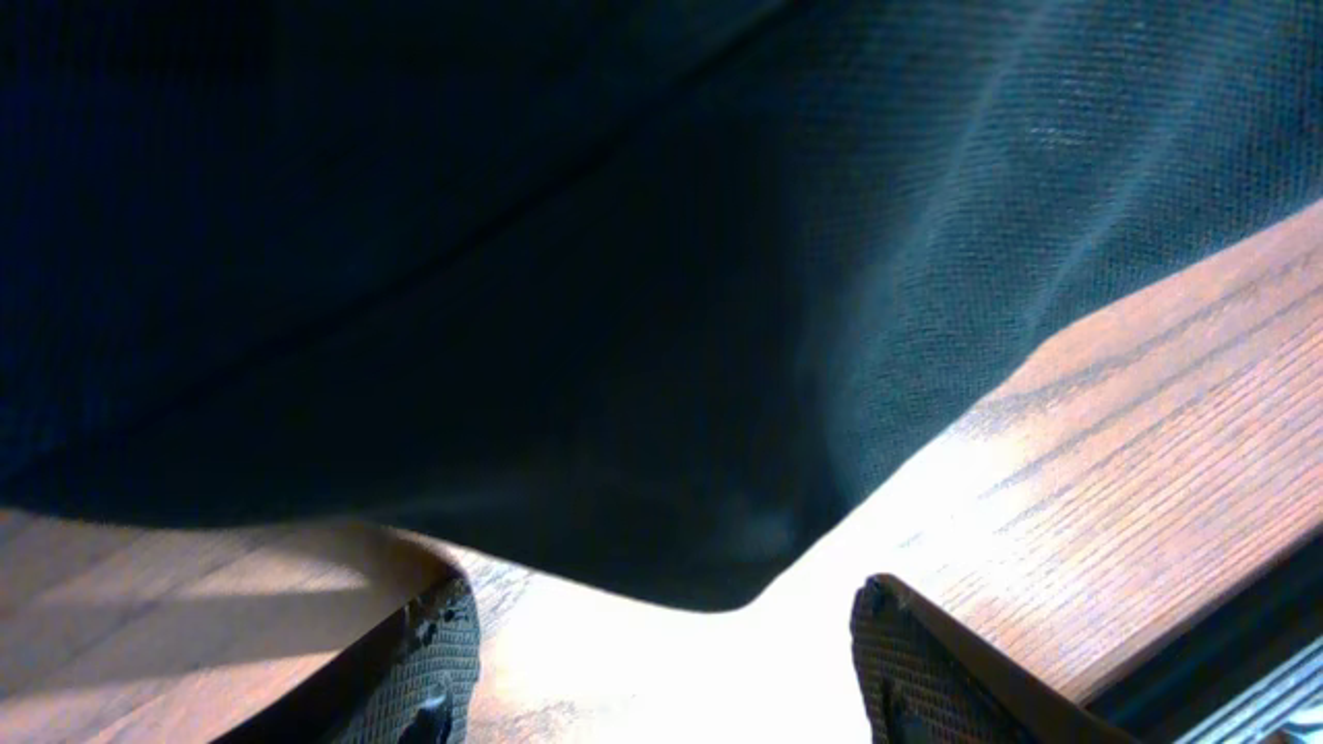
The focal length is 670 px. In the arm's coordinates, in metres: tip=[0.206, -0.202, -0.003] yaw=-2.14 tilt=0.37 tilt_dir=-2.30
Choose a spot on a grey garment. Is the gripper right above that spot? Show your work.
Grey garment: pixel (544, 280)
Spot straight below the gripper: (633, 554)
Error right in the picture ≈ -0.009 m
Error up in the picture ≈ 0.046 m
Picture right, in the arm's axes = (cos(yaw), sin(yaw)) = (cos(-2.14), sin(-2.14)) = (-0.539, -0.842)
Picture up, in the arm's axes = (-sin(yaw), cos(yaw)) = (0.842, -0.539)
Move = error right × picture right + error up × picture up = -0.009 × (-0.539, -0.842) + 0.046 × (0.842, -0.539) = (0.044, -0.017) m
Target = tip + move = (0.206, -0.202) + (0.044, -0.017) = (0.250, -0.219) m
Length of the move = √(0.044² + (-0.017)²) = 0.047 m
Lined up (within 0.02 m)? 0.047 ≥ 0.02, so no
